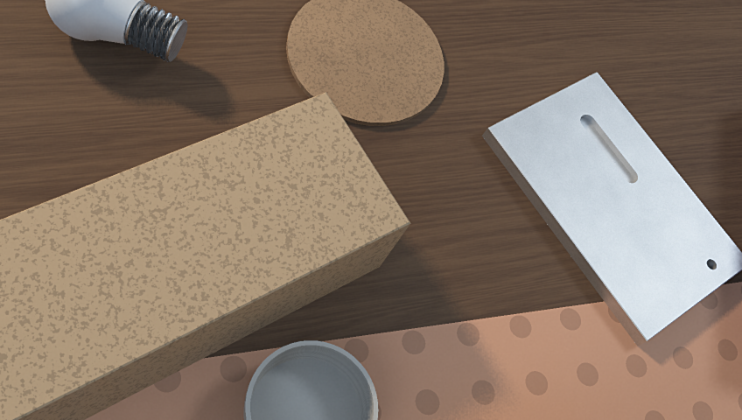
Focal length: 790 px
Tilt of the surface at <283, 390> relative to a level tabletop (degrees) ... 0°
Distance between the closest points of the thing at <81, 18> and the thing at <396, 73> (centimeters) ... 6.1 cm
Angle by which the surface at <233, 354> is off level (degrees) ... 3°
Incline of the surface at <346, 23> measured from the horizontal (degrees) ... 0°
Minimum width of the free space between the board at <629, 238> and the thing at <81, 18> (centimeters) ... 18.5 cm
